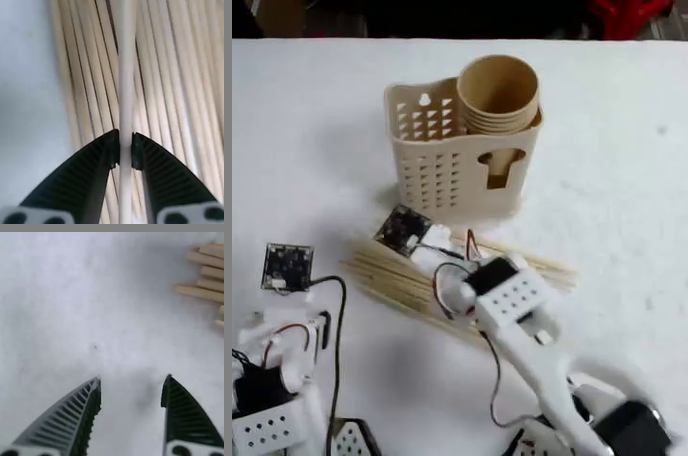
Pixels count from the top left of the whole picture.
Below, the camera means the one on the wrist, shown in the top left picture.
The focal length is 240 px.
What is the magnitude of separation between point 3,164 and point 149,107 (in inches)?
3.74

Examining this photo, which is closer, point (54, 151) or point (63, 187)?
point (63, 187)

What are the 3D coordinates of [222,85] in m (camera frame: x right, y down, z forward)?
(0.068, -0.016, 0.143)

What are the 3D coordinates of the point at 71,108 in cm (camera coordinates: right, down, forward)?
(-2.4, -0.2, 14.8)

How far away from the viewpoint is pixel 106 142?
12.3 centimetres

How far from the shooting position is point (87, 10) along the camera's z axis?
14.1 cm

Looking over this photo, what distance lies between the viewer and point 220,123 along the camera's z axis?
149mm

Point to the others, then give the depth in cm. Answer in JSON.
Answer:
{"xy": [184, 86], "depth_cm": 14.6}

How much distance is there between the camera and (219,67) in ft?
0.467

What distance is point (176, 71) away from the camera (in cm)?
14.4

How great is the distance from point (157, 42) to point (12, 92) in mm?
91

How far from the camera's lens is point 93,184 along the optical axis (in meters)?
0.097

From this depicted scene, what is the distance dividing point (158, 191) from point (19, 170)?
98mm

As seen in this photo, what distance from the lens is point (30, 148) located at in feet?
0.503

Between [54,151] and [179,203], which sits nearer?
[179,203]

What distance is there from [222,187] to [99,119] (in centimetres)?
9.3

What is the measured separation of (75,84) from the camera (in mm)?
146
